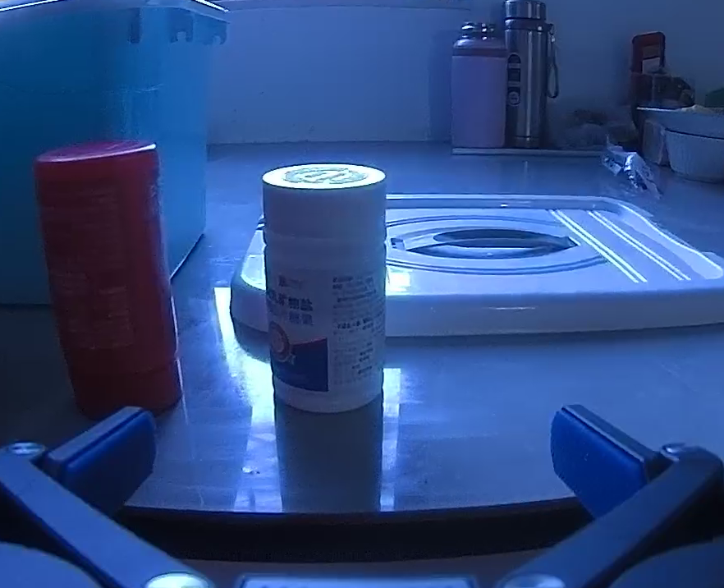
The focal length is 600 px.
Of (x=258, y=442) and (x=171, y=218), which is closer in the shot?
(x=258, y=442)

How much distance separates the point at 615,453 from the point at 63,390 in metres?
0.234

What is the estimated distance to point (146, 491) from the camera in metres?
0.189

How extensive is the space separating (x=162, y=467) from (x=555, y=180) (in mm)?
588

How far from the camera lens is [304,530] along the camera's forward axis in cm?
18.0

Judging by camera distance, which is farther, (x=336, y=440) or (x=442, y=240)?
(x=442, y=240)

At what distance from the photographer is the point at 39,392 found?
0.804 ft

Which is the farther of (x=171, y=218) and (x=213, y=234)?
(x=213, y=234)

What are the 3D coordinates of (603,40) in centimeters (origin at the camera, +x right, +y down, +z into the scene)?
(40.5, -41.6, 89.4)

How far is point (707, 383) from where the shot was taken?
9.71 inches

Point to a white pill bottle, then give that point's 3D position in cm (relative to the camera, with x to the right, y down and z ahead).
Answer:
(327, 282), at (-1.2, -0.4, 21.4)

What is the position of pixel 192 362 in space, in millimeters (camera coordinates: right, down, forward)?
(-79, 33, 278)

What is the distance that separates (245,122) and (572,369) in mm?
799

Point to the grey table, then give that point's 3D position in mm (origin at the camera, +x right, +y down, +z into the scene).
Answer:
(529, 389), at (71, 41, 251)

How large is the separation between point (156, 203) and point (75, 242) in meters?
0.034

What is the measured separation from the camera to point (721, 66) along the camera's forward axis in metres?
0.905

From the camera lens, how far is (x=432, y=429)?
226 millimetres

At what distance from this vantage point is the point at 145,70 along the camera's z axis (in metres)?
0.285

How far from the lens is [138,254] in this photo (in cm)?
21.0
